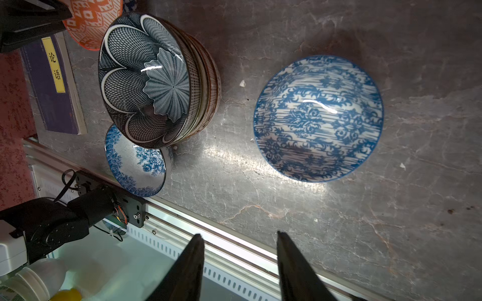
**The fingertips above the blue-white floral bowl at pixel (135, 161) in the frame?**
no

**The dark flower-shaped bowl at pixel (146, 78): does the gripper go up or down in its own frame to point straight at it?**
up

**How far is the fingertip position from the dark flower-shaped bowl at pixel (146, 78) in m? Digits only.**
0.199

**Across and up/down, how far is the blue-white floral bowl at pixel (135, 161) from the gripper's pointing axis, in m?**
left by 0.188, then down by 0.071

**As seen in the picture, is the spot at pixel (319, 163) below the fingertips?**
no

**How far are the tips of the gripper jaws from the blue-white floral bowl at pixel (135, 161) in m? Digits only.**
0.285

